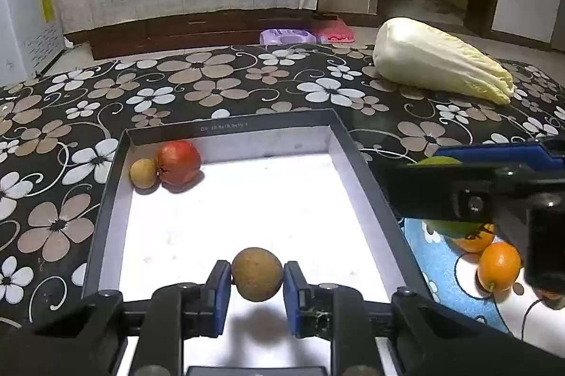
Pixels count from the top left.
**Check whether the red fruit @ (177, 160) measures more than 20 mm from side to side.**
Yep

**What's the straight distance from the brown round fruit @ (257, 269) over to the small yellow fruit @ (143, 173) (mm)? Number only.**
153

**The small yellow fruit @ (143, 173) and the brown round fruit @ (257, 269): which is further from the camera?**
small yellow fruit

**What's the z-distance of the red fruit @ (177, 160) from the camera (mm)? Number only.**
257

